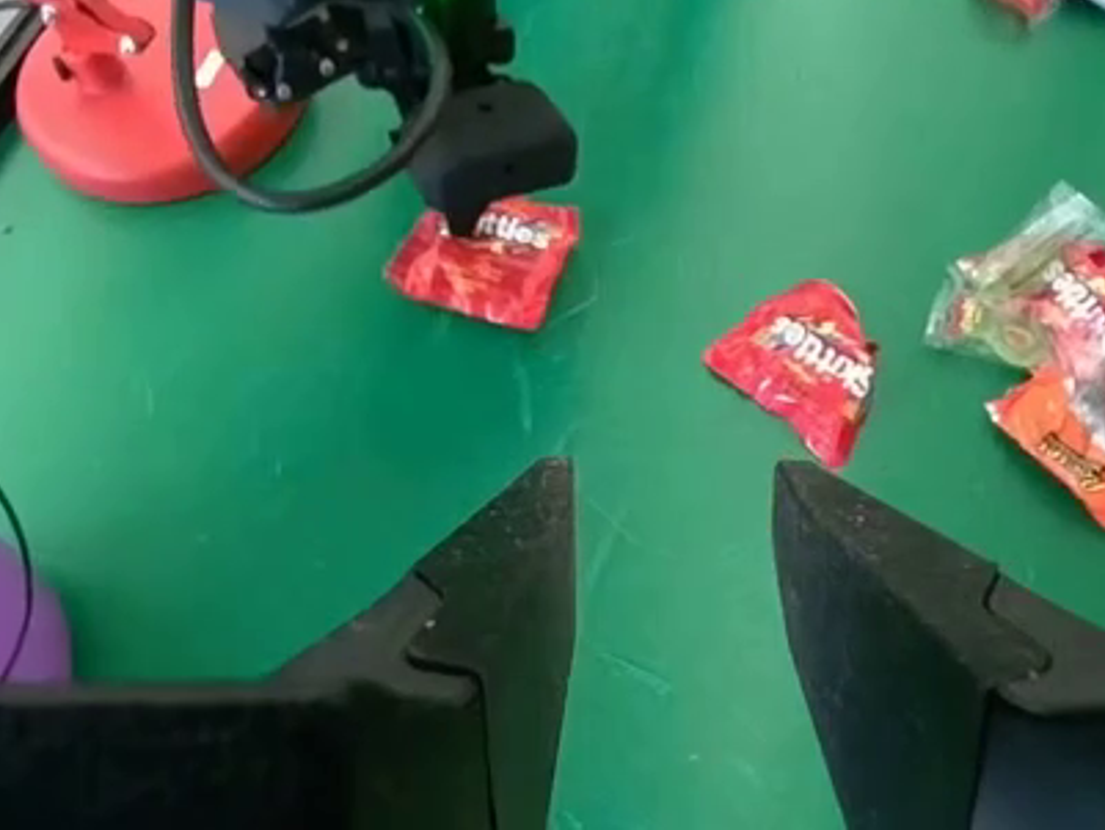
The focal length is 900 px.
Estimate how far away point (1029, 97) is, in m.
0.492
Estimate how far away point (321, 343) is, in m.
0.420
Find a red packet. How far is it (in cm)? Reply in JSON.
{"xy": [483, 277], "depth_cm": 42.6}
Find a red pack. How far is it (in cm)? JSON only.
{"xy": [794, 357], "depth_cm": 40.4}
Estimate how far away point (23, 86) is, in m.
0.456
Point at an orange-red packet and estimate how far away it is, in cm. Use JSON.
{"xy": [1065, 434], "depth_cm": 38.0}
